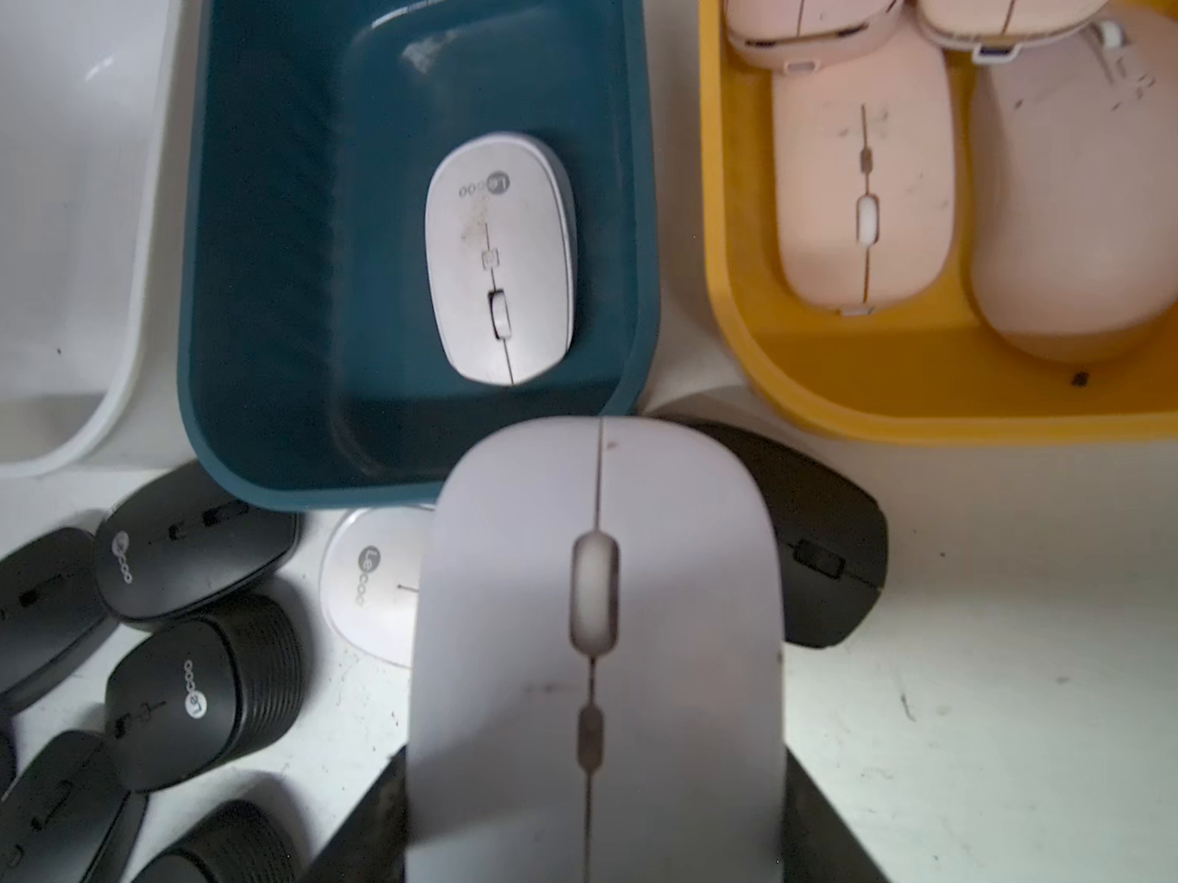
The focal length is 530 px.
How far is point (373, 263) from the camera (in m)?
0.24
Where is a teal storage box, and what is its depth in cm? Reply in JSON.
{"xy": [330, 410], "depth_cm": 23.0}
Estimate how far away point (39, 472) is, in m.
0.19
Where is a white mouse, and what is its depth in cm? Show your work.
Position in the image: (598, 722)
Opposite edges: (411, 680), (781, 680)
Size in pixels = 781 - 411 = 370 px
Real size ≈ 5.3 cm
Distance = focal length · real size / size in pixels = 530 · 5.3 / 370 = 7.6 cm
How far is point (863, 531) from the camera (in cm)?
17.3
